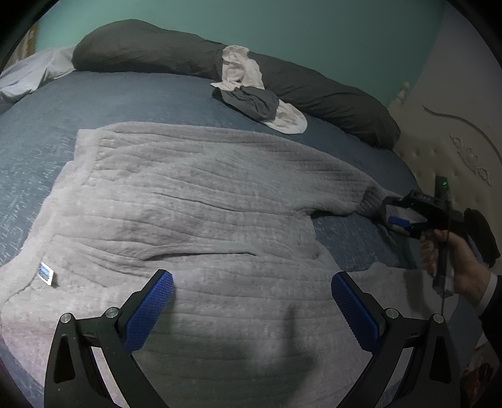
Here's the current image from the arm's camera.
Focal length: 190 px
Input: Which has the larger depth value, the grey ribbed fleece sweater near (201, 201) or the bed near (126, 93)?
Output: The bed is farther.
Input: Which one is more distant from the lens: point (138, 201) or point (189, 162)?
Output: Point (189, 162) sits farther back.
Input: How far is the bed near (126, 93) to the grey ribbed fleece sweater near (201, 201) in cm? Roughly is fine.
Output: I'd say 46 cm.
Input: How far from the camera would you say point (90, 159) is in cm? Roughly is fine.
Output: I'd say 16 cm.
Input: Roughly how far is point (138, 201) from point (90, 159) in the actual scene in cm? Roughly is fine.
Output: Straight line: 12 cm.
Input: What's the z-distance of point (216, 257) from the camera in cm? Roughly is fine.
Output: Depth: 18 cm.
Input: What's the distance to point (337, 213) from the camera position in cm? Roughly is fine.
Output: Estimated at 32 cm.
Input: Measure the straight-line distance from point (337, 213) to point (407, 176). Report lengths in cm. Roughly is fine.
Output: Looks like 89 cm.
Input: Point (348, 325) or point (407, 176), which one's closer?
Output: I'd say point (348, 325).
